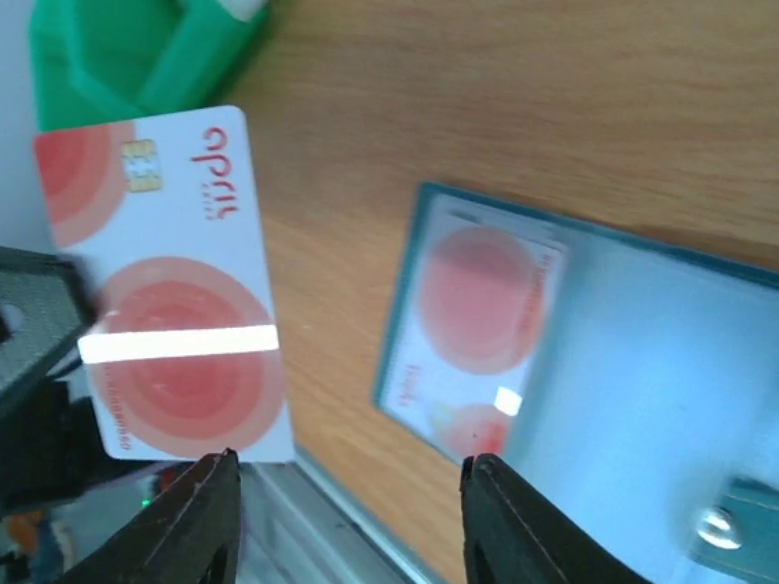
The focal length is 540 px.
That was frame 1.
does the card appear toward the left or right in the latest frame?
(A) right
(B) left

(B)

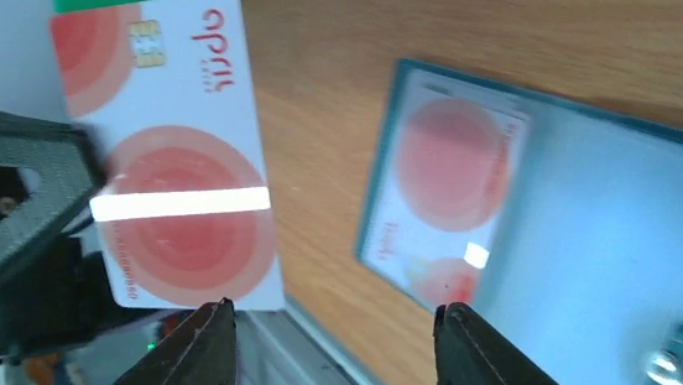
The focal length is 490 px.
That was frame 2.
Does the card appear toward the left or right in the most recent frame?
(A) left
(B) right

(A)

